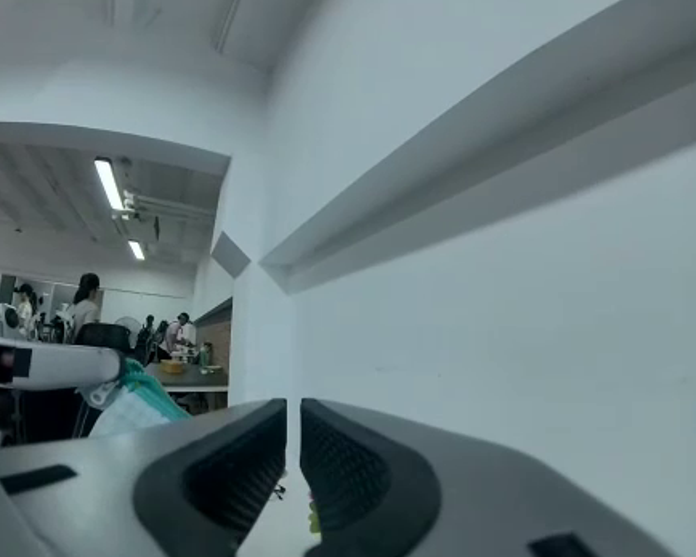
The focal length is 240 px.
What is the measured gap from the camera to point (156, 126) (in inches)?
37.93

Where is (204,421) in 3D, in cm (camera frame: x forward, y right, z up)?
(6.8, -4.8, -5.2)

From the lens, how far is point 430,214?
22.85 inches

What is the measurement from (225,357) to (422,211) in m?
2.549

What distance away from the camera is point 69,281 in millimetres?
3718

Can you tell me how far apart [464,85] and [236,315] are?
4.259 ft

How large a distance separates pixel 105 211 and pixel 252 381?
5.589 metres

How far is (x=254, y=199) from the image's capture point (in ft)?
3.764

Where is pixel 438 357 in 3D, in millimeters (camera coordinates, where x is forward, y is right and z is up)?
(516, 199, -167)

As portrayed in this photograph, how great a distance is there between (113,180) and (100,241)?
4.317 m

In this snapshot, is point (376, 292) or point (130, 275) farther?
point (130, 275)

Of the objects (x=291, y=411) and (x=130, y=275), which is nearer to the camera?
(x=291, y=411)

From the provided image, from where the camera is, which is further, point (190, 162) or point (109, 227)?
point (109, 227)

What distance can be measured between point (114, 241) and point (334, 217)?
721.9cm

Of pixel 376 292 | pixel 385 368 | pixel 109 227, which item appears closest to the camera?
pixel 385 368

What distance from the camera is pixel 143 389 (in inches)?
5.25

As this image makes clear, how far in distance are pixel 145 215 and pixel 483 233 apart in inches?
162.96

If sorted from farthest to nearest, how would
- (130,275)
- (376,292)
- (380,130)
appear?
(130,275)
(376,292)
(380,130)

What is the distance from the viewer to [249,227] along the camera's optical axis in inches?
43.36

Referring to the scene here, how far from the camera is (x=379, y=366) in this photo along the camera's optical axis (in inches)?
25.25

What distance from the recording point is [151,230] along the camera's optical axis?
3299mm

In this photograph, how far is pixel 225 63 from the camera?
1.315 metres

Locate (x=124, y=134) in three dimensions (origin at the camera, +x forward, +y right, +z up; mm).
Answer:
(851, -1178, 821)
